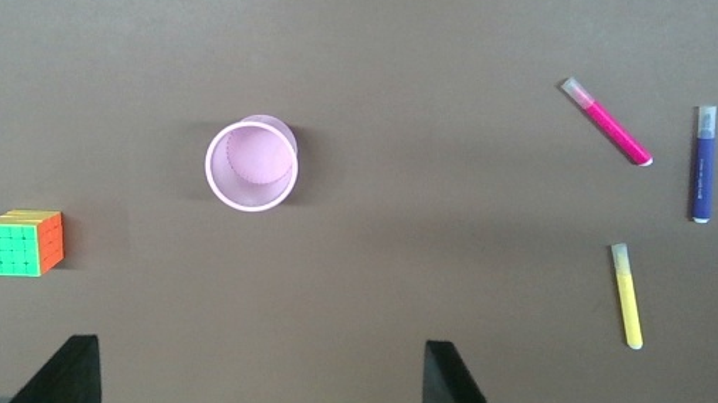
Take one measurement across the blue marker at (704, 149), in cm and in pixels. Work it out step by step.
True span ≈ 12.8 cm
Opposite edges: (701, 222), (707, 107)
Apparent span = √((707 − 701)² + (222 − 107)²) = 115 px
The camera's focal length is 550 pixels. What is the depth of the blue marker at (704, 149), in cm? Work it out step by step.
Depth = focal length × true span ÷ apparent span = 550 × 12.8 ÷ 115 = 61.2 cm
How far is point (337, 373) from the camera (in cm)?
67.9
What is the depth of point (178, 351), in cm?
68.4
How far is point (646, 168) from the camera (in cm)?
61.7
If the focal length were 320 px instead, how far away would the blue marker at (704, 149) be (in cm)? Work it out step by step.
Depth = focal length × true span ÷ apparent span = 320 × 12.8 ÷ 115 = 35.6 cm
